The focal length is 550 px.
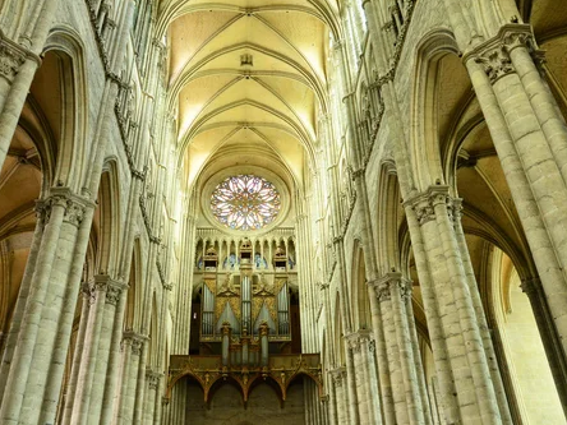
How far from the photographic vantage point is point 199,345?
2782 centimetres

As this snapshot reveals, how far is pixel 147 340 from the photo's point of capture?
1733 centimetres

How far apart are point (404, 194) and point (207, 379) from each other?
55.2ft

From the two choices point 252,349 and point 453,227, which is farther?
point 252,349

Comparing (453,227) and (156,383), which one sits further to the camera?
(156,383)

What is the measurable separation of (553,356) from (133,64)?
14.1 metres

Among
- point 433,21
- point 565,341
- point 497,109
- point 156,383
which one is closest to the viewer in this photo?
point 565,341

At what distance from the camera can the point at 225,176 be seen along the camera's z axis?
33.8 m

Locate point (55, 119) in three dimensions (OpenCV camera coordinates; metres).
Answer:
(-4.95, -2.02, 11.60)

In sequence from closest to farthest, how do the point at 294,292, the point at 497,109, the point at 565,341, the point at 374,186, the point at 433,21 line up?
the point at 565,341 < the point at 497,109 < the point at 433,21 < the point at 374,186 < the point at 294,292

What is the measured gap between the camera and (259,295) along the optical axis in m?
28.8

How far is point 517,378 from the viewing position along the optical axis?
63.4 ft

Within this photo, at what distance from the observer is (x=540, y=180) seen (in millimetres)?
6486

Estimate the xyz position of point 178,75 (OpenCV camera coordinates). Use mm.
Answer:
(-4592, -5952, 23560)

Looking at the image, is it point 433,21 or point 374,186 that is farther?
point 374,186

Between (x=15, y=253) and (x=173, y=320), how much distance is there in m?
8.35

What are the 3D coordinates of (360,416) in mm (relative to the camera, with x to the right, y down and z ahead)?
(2269, 6043, 16557)

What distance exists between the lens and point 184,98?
27.1 metres

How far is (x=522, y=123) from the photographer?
22.6ft

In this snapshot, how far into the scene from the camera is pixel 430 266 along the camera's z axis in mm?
10055

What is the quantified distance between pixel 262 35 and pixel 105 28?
1318cm

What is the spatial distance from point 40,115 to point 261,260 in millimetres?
19871

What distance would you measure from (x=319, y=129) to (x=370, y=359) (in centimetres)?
1264
